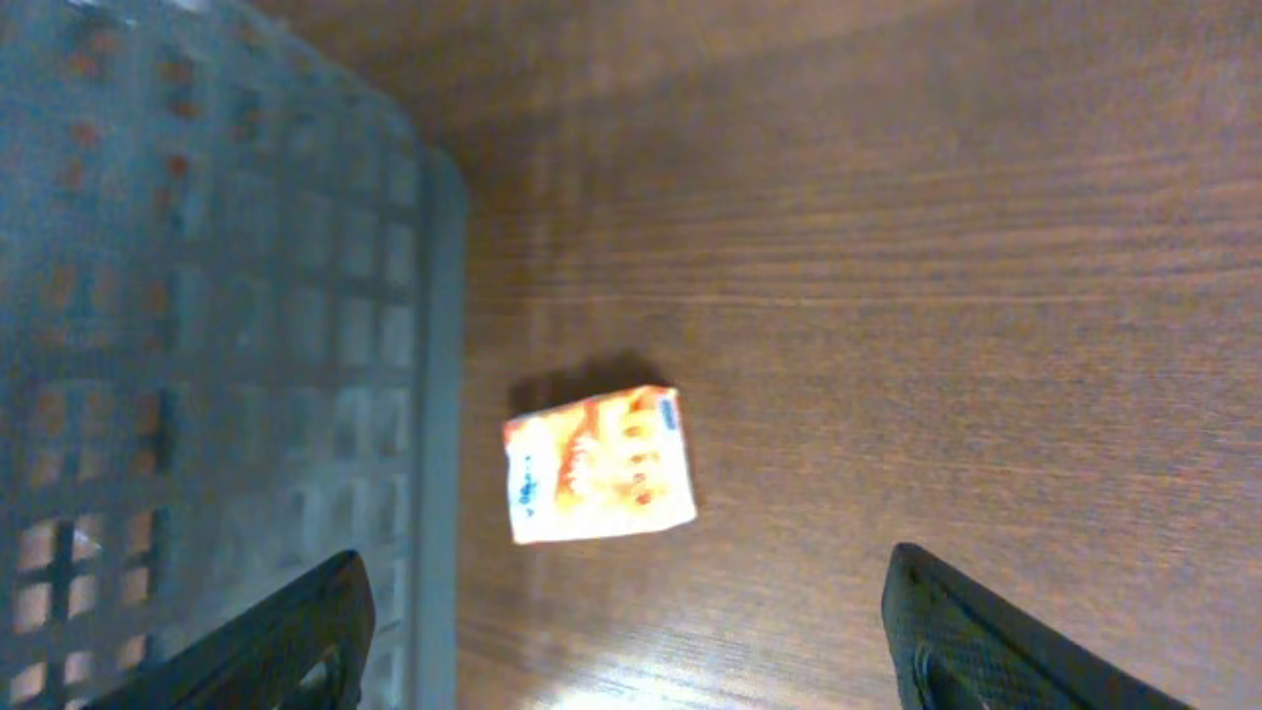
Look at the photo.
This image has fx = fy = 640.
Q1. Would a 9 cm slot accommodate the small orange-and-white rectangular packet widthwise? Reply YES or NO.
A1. YES

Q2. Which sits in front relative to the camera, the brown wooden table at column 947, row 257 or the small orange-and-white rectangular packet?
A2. The brown wooden table

